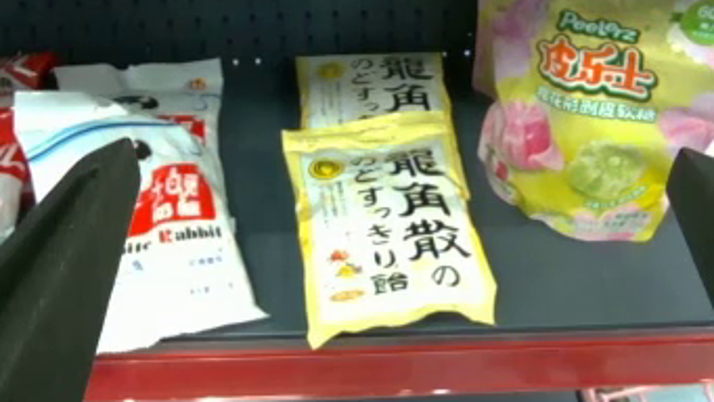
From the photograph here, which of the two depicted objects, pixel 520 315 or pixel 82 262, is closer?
pixel 82 262

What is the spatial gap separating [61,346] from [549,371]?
15.74 inches

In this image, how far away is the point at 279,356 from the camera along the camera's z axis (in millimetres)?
424

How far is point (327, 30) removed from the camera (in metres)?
0.582

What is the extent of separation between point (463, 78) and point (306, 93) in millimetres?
140

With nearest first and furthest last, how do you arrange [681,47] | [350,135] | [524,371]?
[681,47] < [524,371] < [350,135]

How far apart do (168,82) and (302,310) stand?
238 millimetres

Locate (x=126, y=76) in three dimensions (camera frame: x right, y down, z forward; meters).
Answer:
(-0.185, -0.100, 0.555)

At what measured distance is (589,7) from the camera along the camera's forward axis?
41.6cm

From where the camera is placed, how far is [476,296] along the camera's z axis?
0.439 metres

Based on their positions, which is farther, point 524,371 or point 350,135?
point 350,135

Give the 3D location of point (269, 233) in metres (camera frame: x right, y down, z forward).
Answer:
(-0.061, 0.023, 0.485)

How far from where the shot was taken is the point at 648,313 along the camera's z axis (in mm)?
449

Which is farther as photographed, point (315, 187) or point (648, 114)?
point (315, 187)

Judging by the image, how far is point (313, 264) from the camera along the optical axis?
17.67 inches

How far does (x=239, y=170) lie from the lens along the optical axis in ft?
1.723

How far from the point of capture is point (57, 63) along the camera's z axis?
586 mm

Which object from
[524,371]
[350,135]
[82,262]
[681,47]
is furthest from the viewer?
[350,135]

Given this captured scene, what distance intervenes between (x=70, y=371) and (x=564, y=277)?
1.356ft

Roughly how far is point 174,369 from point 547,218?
0.272 meters

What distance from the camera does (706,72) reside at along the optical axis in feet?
1.259

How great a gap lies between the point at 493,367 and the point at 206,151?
0.247m

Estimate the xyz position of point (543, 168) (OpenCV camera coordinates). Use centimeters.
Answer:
(12.7, -2.2, 46.6)
